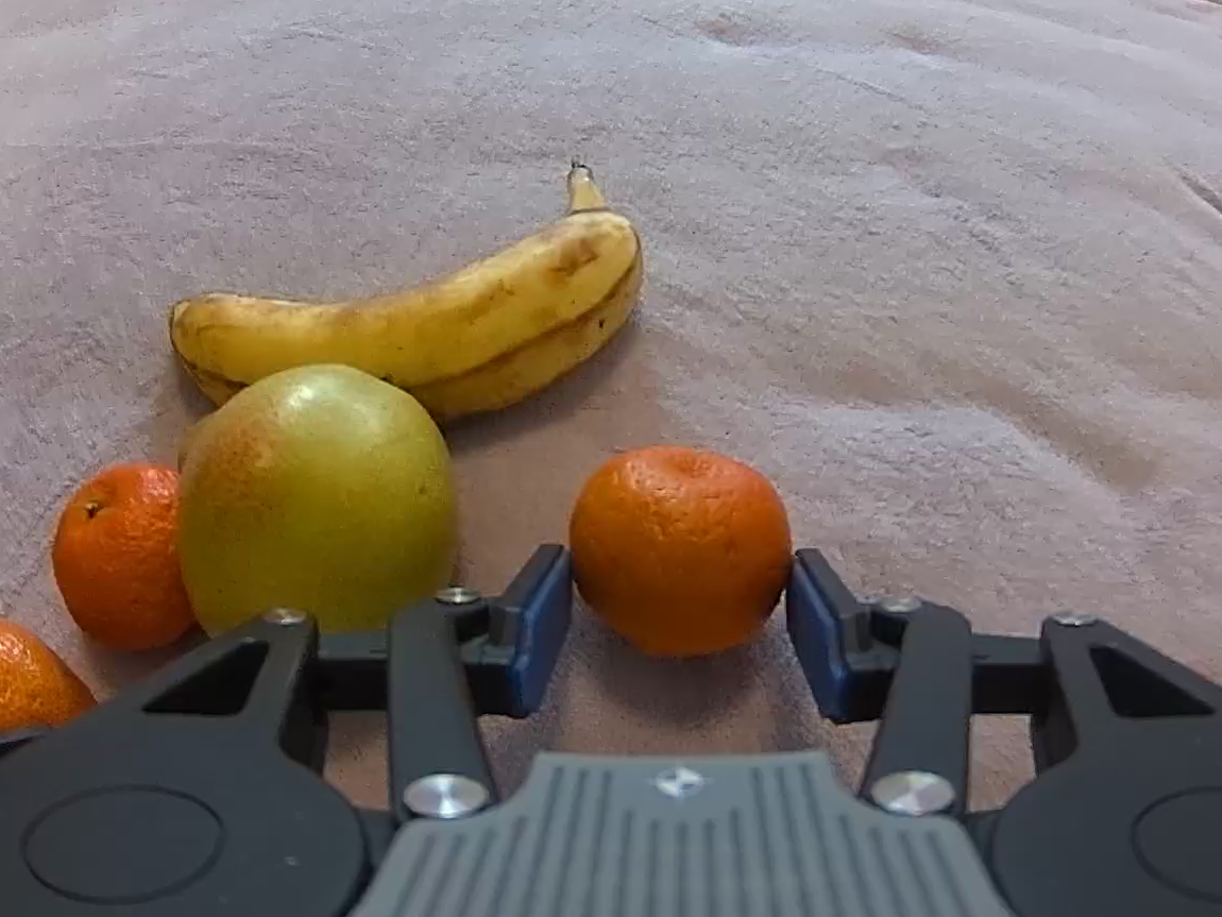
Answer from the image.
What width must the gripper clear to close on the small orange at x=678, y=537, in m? approximately 0.040 metres
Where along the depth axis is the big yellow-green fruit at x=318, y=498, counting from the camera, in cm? approximately 13.8 centimetres
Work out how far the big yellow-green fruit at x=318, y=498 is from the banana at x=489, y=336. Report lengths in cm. approximately 7.1 centimetres
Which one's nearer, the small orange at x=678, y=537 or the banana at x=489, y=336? the small orange
